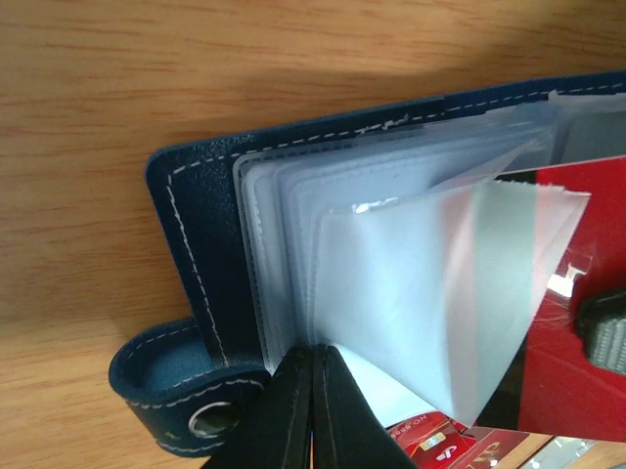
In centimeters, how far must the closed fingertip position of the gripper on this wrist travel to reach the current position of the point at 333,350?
1.2

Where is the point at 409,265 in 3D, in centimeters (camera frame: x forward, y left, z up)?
(8.2, -2.1, -0.7)

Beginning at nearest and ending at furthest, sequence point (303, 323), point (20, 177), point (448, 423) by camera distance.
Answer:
1. point (20, 177)
2. point (303, 323)
3. point (448, 423)

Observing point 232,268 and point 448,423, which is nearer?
point 232,268

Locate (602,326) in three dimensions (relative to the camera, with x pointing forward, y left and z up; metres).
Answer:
(0.075, -0.058, -0.019)

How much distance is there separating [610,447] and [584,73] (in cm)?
28.3

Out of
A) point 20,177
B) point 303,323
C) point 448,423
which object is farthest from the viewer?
point 448,423

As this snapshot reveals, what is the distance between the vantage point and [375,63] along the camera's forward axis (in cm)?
7.0

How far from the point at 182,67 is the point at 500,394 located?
0.105 metres

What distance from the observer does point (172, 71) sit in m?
0.061

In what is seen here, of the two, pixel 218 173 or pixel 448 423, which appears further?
pixel 448 423

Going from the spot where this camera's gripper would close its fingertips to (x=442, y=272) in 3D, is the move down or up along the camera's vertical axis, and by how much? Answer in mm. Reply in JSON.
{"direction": "up", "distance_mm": 25}

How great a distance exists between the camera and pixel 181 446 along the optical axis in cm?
7.7

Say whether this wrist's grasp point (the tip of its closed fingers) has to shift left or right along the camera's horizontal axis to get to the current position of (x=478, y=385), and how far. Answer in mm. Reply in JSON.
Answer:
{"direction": "right", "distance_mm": 44}

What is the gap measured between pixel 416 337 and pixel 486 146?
48 mm

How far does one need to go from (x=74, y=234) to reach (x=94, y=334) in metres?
0.026

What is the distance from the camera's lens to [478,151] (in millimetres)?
73

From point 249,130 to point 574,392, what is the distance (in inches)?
3.87

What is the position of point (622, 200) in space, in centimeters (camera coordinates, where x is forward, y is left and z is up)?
(6.7, -5.5, 0.5)

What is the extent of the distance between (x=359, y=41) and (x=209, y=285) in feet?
0.178

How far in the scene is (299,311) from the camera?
0.083 meters

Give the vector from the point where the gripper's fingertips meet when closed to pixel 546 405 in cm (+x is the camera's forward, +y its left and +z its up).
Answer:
(0.2, -6.0, -1.1)

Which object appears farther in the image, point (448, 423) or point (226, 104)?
point (448, 423)

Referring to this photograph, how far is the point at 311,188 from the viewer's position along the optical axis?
0.223 ft

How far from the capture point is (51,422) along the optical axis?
0.305 ft

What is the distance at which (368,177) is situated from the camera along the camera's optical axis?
0.228 feet

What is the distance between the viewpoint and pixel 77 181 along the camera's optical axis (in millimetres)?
65
